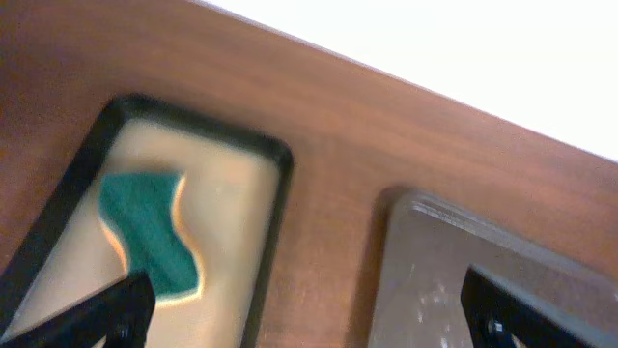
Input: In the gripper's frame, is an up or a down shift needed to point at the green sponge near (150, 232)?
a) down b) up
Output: a
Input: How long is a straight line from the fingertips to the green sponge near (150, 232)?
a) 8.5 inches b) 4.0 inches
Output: a
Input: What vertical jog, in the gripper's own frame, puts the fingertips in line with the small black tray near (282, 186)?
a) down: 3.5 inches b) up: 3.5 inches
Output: a
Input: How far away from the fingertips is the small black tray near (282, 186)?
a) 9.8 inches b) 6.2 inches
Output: a
